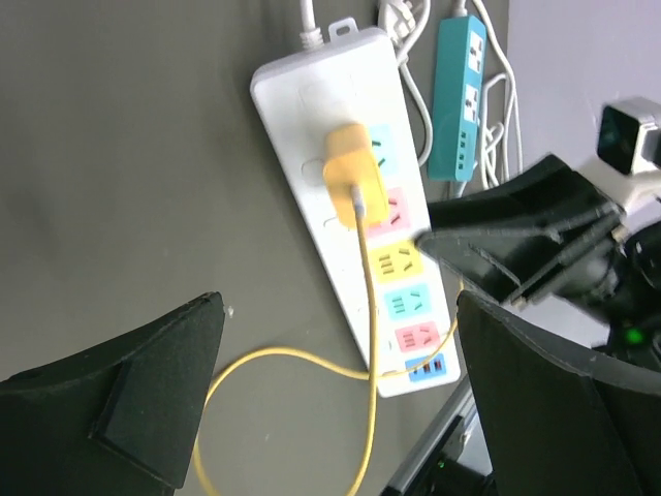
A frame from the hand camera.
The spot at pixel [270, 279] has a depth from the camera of 0.265 m.
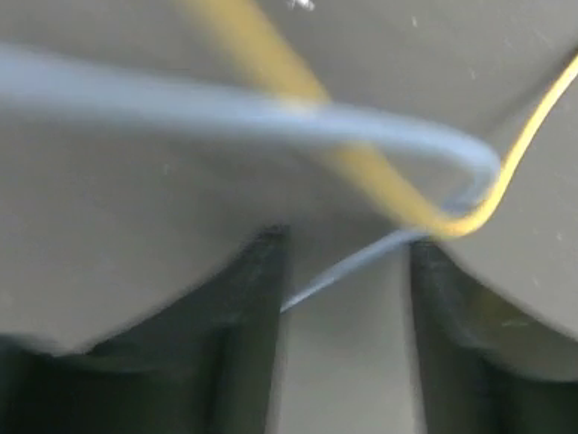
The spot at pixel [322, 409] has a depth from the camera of 0.170 m.
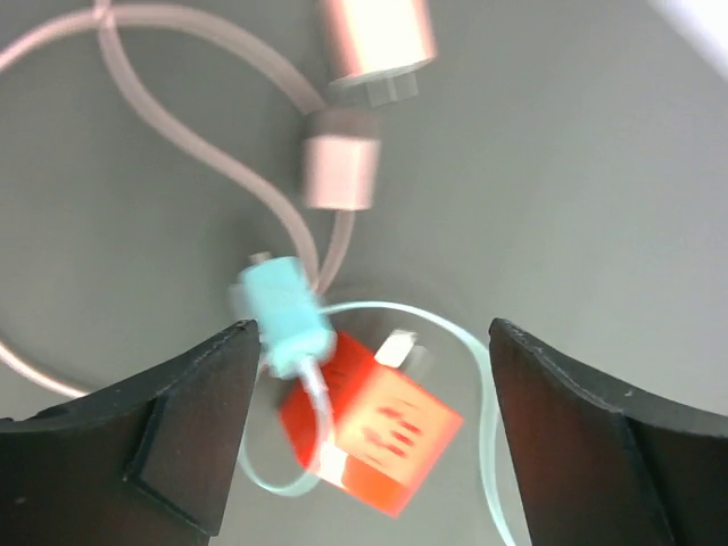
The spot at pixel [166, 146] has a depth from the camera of 0.211 m.
